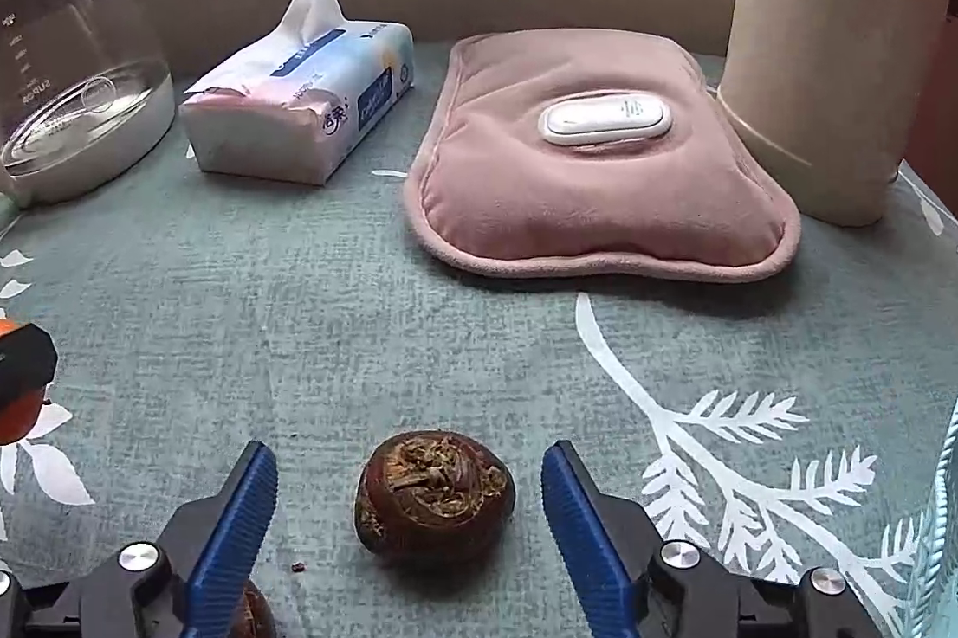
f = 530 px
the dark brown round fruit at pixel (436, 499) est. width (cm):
4.1
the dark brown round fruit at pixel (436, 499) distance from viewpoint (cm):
12.8
